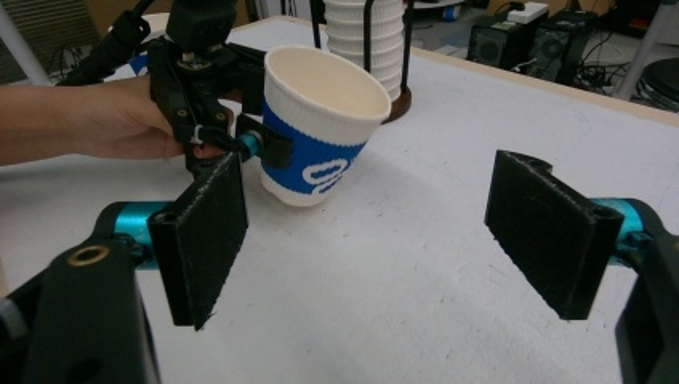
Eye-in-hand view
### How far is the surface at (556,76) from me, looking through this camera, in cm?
155.6

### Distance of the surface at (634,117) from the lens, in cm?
34.3

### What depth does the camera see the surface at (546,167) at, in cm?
9.3

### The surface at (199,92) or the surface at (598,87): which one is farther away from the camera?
surface at (598,87)

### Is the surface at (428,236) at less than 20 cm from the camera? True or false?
False

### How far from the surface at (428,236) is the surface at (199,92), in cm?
18.2

